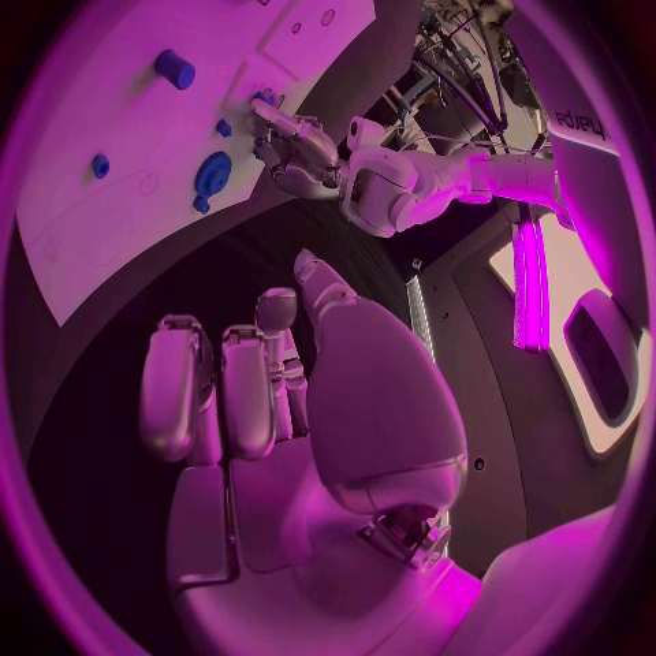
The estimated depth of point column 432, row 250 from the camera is 2.6 metres.
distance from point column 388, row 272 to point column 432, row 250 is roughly 0.9 metres
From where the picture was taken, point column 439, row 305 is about 2.1 metres away.
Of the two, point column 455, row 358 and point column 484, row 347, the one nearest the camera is point column 484, row 347.
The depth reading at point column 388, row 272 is 2.6 metres.
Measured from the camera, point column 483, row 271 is 1.7 metres away.
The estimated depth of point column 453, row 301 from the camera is 1.9 metres.
